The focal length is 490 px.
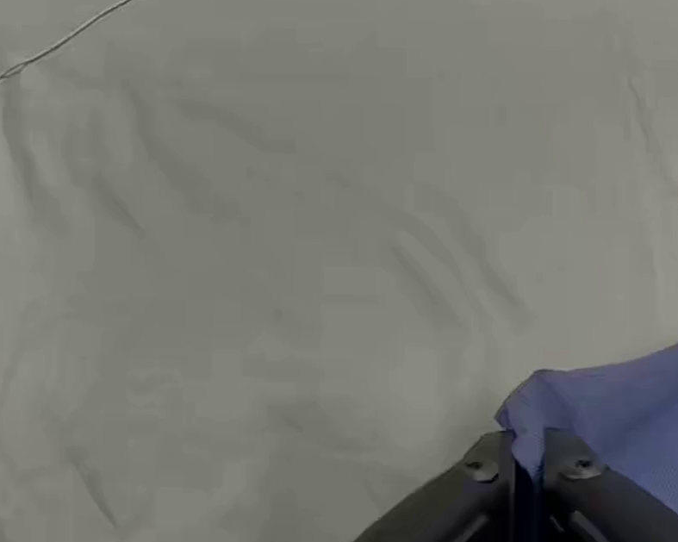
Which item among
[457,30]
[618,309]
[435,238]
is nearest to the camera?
[618,309]

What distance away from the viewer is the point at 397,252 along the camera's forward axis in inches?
8.59

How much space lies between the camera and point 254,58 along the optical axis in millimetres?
315

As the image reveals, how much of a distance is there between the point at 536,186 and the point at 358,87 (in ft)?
0.404

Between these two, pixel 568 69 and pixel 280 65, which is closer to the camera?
pixel 568 69

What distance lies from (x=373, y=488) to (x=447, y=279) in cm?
9.1

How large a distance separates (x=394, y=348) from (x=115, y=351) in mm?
138

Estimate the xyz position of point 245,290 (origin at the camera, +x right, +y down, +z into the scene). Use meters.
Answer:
(-0.043, 0.009, 0.229)

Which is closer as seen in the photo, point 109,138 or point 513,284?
point 513,284

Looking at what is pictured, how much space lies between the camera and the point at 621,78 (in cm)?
23.2

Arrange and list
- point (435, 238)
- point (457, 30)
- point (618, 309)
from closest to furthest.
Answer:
point (618, 309) → point (435, 238) → point (457, 30)

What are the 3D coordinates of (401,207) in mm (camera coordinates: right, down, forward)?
(29, -30, 229)

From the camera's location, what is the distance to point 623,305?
0.178 meters

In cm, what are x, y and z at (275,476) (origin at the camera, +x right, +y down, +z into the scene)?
(-2.9, 8.0, 18.8)

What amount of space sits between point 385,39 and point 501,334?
207mm

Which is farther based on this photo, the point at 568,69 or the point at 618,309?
the point at 568,69

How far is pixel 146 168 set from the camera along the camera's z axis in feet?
0.939

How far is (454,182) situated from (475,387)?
99 millimetres

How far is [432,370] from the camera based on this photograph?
0.624 feet

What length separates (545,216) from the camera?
0.675ft

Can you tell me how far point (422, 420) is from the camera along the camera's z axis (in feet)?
0.601

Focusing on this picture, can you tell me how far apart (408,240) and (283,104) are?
0.124 m

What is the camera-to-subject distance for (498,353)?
186 millimetres
